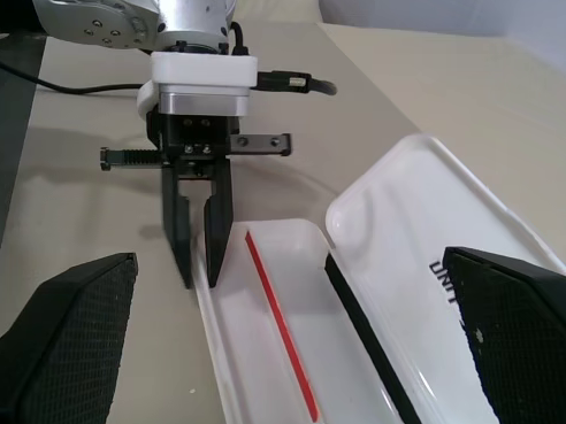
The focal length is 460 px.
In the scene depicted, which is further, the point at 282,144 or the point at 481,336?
the point at 282,144

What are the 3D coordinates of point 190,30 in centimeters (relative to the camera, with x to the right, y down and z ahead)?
(-5.4, -10.6, 26.5)

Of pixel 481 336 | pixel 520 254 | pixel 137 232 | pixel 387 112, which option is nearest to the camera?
pixel 481 336

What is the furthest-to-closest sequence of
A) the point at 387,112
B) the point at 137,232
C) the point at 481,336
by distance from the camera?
the point at 387,112 → the point at 137,232 → the point at 481,336

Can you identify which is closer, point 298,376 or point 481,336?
point 481,336

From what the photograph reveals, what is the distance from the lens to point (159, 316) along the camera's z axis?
262 millimetres

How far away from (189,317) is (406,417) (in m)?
0.131

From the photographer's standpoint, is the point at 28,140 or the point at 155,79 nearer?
the point at 155,79

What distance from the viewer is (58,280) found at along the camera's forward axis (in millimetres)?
72

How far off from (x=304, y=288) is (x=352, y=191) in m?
0.073

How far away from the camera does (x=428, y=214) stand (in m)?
0.266

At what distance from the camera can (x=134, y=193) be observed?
34.5 cm

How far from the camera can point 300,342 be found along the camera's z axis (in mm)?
264

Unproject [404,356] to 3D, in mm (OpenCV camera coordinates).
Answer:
(66, 79, 247)

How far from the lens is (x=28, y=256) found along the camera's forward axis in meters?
0.281

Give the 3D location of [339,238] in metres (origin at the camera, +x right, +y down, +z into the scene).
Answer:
(0.038, 0.018, 0.306)

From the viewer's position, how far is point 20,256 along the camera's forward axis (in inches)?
11.04

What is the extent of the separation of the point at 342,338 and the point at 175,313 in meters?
0.101

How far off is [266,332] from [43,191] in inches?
7.98

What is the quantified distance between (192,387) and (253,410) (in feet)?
0.111

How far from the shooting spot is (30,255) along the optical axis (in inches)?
11.12

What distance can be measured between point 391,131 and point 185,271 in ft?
1.020

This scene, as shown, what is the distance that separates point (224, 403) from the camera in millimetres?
222
